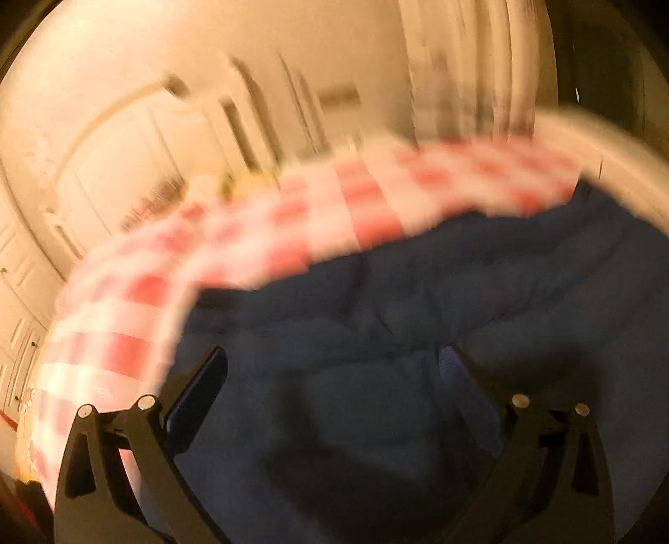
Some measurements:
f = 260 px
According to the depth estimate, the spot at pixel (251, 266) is 28.9 centimetres from the camera.
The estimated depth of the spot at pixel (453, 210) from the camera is 27.0 centimetres.
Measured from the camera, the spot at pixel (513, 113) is 39.5 centimetres away.
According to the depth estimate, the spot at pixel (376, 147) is 84.3 centimetres from the camera.
